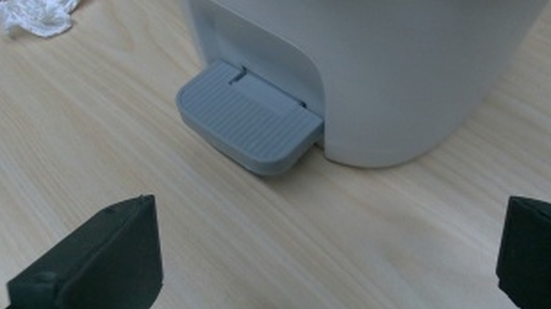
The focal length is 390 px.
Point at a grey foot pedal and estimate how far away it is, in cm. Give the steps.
Position in the image: (252, 120)
Edge pixels: (225, 152), (269, 84)
Apparent span = sqrt((269 - 225)^2 + (152 - 84)^2) = 81 px
True span: about 4.0 cm
Depth = focal length * true span / apparent span = 390 * 4.0 / 81 = 19.3 cm
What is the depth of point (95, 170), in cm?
20.4
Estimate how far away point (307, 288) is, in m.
0.173
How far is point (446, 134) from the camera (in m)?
0.193
